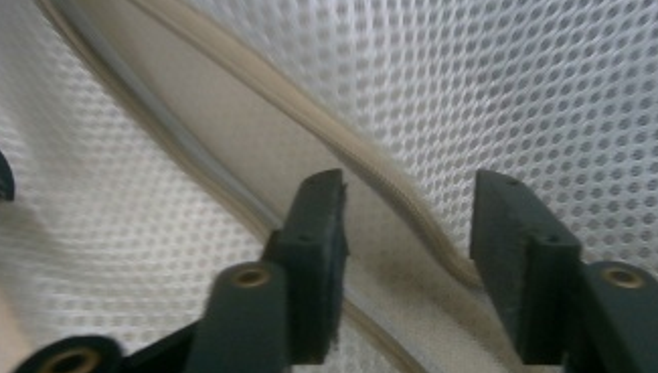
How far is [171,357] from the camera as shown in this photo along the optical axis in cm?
6.4

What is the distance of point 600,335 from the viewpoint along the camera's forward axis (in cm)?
5.8

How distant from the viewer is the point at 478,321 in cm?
10.9

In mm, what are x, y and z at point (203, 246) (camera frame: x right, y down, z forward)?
(-34, 16, 125)

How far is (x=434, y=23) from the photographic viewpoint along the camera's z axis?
0.439 feet

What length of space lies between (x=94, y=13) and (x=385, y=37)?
0.323ft

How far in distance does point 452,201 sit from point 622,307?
0.210 ft

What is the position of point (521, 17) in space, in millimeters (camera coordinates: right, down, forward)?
(62, -55, 135)

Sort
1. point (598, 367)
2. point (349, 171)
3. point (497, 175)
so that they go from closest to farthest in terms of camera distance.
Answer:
point (598, 367) → point (497, 175) → point (349, 171)

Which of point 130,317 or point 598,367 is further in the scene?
point 130,317

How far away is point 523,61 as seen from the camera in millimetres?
127

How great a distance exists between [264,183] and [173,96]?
0.04 m

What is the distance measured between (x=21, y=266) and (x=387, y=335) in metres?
0.09

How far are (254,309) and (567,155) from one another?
0.09 metres

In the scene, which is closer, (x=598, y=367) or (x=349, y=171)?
(x=598, y=367)

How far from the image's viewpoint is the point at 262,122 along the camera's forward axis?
0.446 feet

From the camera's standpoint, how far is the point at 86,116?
0.14 metres

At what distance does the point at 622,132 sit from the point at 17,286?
0.15m

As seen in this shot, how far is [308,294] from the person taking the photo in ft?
0.24

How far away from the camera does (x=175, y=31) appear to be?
143 millimetres

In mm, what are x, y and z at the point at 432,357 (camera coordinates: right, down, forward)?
(25, 41, 104)

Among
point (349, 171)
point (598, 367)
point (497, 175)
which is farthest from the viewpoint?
point (349, 171)
